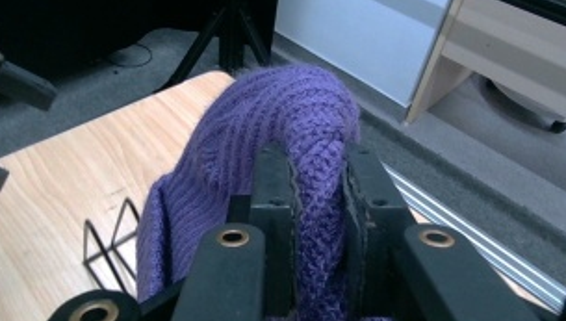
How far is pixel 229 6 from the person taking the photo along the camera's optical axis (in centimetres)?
149.9

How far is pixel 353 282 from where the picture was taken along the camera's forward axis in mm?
83

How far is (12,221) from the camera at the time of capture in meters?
0.472

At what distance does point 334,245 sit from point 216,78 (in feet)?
2.142

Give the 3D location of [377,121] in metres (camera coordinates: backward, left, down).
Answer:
(-1.621, -0.379, -0.157)

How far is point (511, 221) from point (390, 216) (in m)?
1.470

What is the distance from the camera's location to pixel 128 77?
1.703 m

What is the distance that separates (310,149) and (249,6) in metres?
1.550

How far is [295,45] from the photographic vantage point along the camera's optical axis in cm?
184.0

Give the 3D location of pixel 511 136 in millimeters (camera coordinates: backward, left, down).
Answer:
(-1635, -923, -99)

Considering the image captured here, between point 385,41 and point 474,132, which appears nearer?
point 385,41

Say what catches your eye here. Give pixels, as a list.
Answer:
- knit [257,140]

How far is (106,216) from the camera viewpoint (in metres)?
0.490

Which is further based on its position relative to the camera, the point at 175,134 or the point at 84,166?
the point at 175,134

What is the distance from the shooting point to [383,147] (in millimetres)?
1539

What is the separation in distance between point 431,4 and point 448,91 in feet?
1.909

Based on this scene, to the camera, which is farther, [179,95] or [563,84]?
[563,84]

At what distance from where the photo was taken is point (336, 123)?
0.110 m
